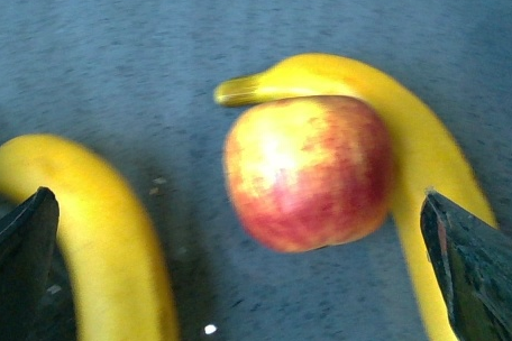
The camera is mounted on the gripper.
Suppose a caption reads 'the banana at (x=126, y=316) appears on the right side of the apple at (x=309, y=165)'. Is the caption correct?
no
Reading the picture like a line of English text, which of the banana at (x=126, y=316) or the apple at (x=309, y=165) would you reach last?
the apple
